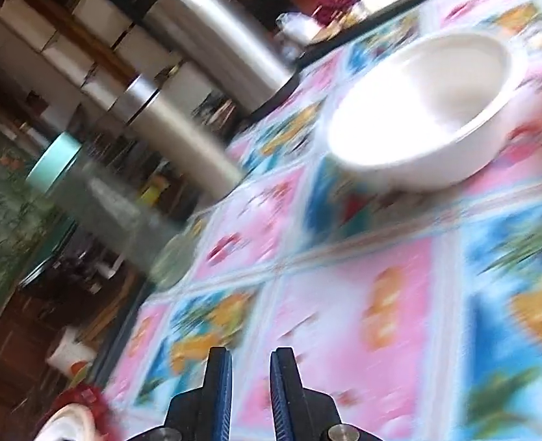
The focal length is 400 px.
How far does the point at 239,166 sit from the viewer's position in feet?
1.695

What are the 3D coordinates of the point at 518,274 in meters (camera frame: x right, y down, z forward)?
(0.126, 0.024, 0.173)

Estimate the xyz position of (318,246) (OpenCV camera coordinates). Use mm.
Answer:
(37, 20, 309)

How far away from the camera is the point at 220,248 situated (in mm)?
425

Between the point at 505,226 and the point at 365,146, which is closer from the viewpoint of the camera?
the point at 505,226

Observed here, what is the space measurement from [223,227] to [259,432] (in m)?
0.270

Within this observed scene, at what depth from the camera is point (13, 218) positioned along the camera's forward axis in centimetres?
279.1

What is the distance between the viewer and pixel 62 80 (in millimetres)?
3083

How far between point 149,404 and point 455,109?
0.359 meters

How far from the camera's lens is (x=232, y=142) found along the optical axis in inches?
25.54

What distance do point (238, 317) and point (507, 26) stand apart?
0.383 meters

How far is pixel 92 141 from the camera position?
3.430m

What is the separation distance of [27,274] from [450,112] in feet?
7.657

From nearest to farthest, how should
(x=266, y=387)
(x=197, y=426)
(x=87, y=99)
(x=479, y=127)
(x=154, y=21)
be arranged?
(x=197, y=426)
(x=479, y=127)
(x=266, y=387)
(x=154, y=21)
(x=87, y=99)

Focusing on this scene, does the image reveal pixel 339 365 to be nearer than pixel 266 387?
Yes

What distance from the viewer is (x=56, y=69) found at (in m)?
2.799

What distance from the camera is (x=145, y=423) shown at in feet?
0.993

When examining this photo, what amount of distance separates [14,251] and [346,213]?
10.532 ft

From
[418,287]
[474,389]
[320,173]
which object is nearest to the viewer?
[474,389]

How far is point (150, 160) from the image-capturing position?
6.786ft

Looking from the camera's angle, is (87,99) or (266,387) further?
(87,99)

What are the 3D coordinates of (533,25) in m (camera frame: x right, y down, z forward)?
(0.252, -0.190, 0.287)

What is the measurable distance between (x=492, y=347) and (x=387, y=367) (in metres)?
0.058
